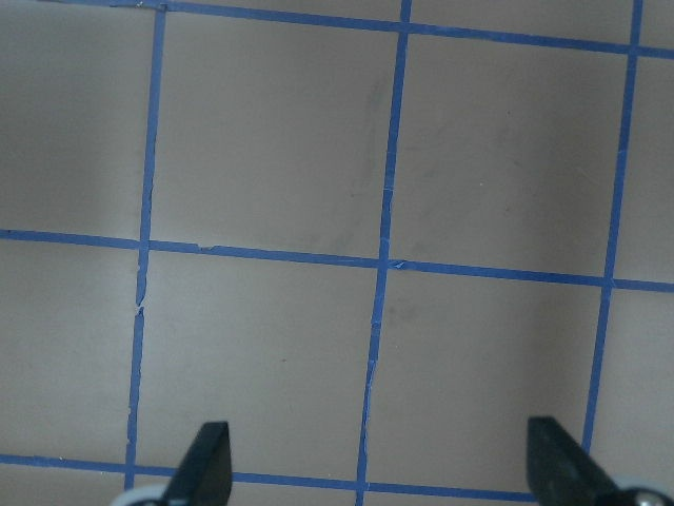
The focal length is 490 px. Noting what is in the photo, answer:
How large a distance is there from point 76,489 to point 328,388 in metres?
0.286

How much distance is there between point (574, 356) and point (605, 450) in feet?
0.359

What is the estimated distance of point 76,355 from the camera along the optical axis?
1.649 feet

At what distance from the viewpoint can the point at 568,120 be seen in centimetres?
49.8

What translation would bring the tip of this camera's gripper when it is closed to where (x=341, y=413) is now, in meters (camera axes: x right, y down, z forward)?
(-0.009, 0.109, 0.353)

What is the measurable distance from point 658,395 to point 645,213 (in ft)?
0.642

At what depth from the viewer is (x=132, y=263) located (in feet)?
1.633

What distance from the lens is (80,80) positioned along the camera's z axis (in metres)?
0.484

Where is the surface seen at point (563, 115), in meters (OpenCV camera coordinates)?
(0.230, -0.142, 0.497)

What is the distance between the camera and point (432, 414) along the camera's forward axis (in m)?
0.516

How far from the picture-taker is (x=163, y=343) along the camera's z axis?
504mm

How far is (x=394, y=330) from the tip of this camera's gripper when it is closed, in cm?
35.2

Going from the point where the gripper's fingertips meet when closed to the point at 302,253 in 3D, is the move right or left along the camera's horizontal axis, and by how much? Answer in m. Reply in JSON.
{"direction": "left", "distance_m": 0.049}

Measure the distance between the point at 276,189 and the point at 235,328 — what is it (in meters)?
0.149

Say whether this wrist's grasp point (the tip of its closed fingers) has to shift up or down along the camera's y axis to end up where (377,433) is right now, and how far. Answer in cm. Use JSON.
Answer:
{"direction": "down", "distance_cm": 13.1}

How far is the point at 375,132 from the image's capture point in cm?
49.4

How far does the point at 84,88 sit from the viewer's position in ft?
1.590

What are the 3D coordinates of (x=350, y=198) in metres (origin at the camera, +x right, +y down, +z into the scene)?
(0.012, -0.057, 0.499)

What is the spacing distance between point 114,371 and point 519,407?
0.426 m

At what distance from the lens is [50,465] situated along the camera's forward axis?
20.06 inches

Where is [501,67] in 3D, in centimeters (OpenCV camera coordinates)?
(16.5, -18.8, 49.2)

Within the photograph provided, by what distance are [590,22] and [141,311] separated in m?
0.542
